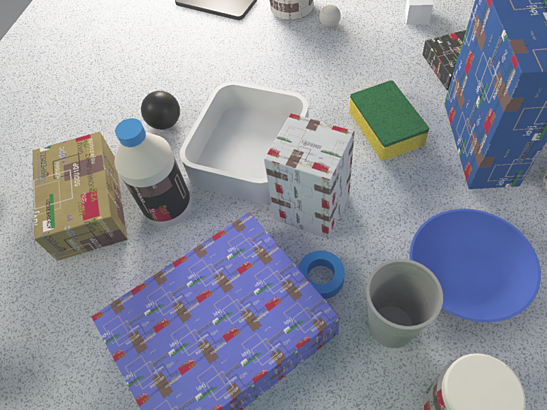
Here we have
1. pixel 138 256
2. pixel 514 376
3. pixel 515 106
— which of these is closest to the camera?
pixel 514 376

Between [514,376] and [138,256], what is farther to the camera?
[138,256]

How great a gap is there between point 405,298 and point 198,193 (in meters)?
0.304

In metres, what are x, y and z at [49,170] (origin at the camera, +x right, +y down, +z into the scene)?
(-0.290, -0.045, 0.621)

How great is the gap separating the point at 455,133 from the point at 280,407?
1.398ft

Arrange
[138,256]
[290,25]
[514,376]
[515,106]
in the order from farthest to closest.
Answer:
[290,25] → [138,256] → [515,106] → [514,376]

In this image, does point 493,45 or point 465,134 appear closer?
point 493,45

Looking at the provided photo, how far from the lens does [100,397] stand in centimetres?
51.9

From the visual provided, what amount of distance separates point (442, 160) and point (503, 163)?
89mm

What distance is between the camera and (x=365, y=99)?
67.1cm

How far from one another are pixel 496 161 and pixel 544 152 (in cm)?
12.2

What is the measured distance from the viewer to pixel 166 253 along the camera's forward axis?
608 millimetres

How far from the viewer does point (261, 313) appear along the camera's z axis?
0.495 metres

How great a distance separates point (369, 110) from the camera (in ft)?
2.164

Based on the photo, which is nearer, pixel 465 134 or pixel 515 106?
pixel 515 106

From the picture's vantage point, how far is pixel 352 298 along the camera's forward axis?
21.85 inches

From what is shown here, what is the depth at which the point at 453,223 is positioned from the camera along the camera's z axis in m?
0.575

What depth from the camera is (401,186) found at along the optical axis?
0.632 meters

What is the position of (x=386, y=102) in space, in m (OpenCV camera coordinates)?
(0.157, -0.143, 0.665)

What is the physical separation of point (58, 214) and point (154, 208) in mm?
115

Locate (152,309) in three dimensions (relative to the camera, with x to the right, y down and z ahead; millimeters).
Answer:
(-128, 111, 507)

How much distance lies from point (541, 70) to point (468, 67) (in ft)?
0.482

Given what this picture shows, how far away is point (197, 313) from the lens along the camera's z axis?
0.501 m
